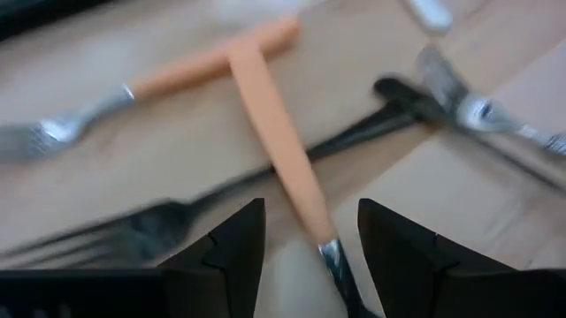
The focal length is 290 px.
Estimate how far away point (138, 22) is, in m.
0.197
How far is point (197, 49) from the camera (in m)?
0.182
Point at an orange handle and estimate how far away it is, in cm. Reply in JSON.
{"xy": [183, 74], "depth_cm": 15.9}
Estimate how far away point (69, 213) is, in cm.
12.8
